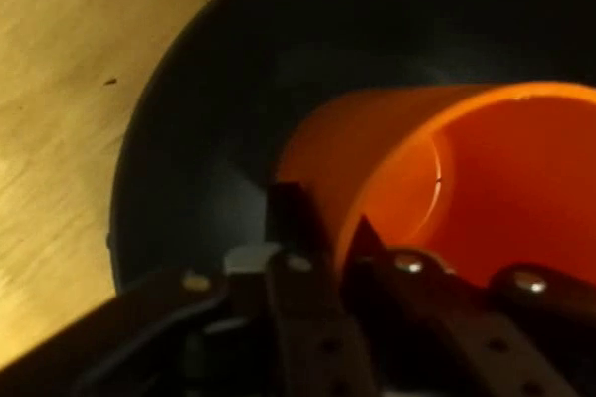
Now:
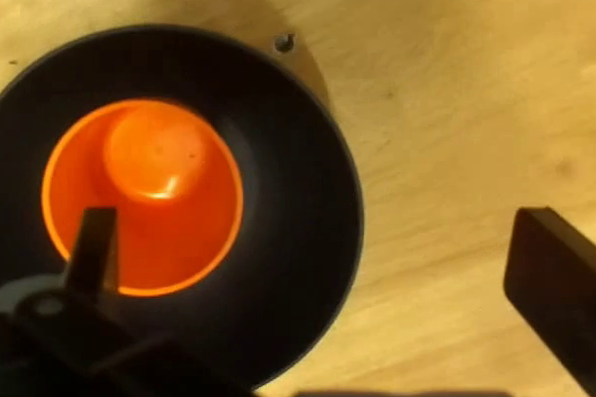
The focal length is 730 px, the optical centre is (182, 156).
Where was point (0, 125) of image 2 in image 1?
[143, 153]
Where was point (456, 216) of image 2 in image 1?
out of view
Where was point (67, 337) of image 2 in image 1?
on the gripper
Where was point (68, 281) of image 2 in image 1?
on the gripper
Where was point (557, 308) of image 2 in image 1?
on the gripper
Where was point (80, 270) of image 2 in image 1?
on the gripper
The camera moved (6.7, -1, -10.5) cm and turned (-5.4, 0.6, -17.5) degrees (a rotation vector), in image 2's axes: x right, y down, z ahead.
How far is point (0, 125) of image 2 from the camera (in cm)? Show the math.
In image 1: (143, 153)
Lens distortion: small
With the camera's turn undone = (143, 153) rotated by (5.4, -0.6, 17.5) degrees = (148, 72)
Shift in x = 148 - 0 = 148 px
Pixels from centre = 148 - 182 = -34 px
Depth = (focal length * move right - pixels from centre * move ahead) / shift = (730 * 6.7 - (-34) * (-10.5)) / 148 = (4891 - 357) / 148 = 4534 / 148 = 30.6 cm
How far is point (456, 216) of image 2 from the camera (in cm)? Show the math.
In image 1: out of view, so can't triangulate
Depth ~ 36.7 cm
